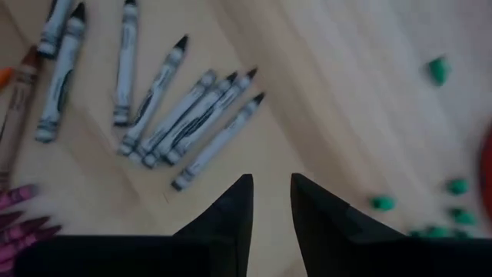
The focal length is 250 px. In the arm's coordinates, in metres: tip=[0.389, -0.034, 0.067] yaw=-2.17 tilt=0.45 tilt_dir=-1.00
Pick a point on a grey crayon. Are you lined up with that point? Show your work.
Grey crayon: at (173, 61)
Spot straight below the gripper: (243, 169)
Gap right in the picture: about -0.051 m
Gap up in the picture: about 0.075 m
Picture right, in the arm's axes = (cos(yaw), sin(yaw)) = (cos(-2.17), sin(-2.17)) = (-0.564, -0.826)
Picture up, in the arm's axes = (-sin(yaw), cos(yaw)) = (0.826, -0.564)
Move = gap right * picture right + gap up * picture up = -0.051 * (-0.564, -0.826) + 0.075 * (0.826, -0.564) = (0.091, 0.000) m
New position = tip + move = (0.389, -0.034) + (0.091, 0.000) = (0.480, -0.034) m
Length of the move = sqrt(0.091^2 + 0.000^2) = 0.091 m
Lined up (within 0.02 m)? 0.091 >= 0.02, so no
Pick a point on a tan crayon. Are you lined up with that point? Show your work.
Tan crayon: at (26, 73)
Spot straight below the gripper: (243, 169)
Gap right in the picture: about -0.137 m
Gap up in the picture: about 0.060 m
Picture right, in the arm's axes = (cos(yaw), sin(yaw)) = (cos(-2.17), sin(-2.17)) = (-0.564, -0.826)
Picture up, in the arm's axes = (-sin(yaw), cos(yaw)) = (0.826, -0.564)
Move = gap right * picture right + gap up * picture up = -0.137 * (-0.564, -0.826) + 0.060 * (0.826, -0.564) = (0.127, 0.079) m
New position = tip + move = (0.389, -0.034) + (0.127, 0.079) = (0.516, 0.045) m
Length of the move = sqrt(0.127^2 + 0.079^2) = 0.150 m
Lined up (within 0.02 m)? 0.150 >= 0.02, so no
